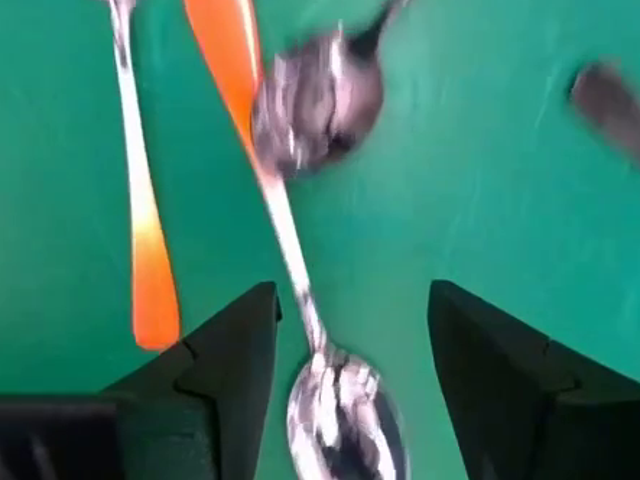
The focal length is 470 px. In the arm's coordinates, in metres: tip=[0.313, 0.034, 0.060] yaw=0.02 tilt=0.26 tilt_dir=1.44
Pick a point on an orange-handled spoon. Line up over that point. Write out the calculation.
Orange-handled spoon: at (285, 243)
Spot straight below the gripper: (323, 255)
Error right in the picture ≈ -0.015 m
Error up in the picture ≈ 0.004 m
Picture right, in the arm's axes = (cos(yaw), sin(yaw)) = (cos(0.02), sin(0.02)) = (1.000, 0.020)
Picture up, in the arm's axes = (-sin(yaw), cos(yaw)) = (-0.020, 1.000)
Move = error right * picture right + error up * picture up = -0.015 * (1.000, 0.020) + 0.004 * (-0.020, 1.000) = (-0.015, 0.004) m
Goal = tip + move = (0.313, 0.034) + (-0.015, 0.004) = (0.298, 0.038) m
Distance to move = sqrt((-0.015)^2 + 0.004^2) = 0.016 m
Lined up before the move (within 0.02 m)? 0.016 < 0.02, so yes
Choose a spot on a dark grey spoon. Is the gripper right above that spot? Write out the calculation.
Dark grey spoon: at (320, 99)
Spot straight below the gripper: (323, 255)
Error right in the picture ≈ -0.003 m
Error up in the picture ≈ 0.054 m
Picture right, in the arm's axes = (cos(yaw), sin(yaw)) = (cos(0.02), sin(0.02)) = (1.000, 0.020)
Picture up, in the arm's axes = (-sin(yaw), cos(yaw)) = (-0.020, 1.000)
Move = error right * picture right + error up * picture up = -0.003 * (1.000, 0.020) + 0.054 * (-0.020, 1.000) = (-0.004, 0.054) m
Goal = tip + move = (0.313, 0.034) + (-0.004, 0.054) = (0.309, 0.088) m
Distance to move = sqrt((-0.004)^2 + 0.054^2) = 0.054 m
Lined up (within 0.02 m)? 0.054 >= 0.02, so no
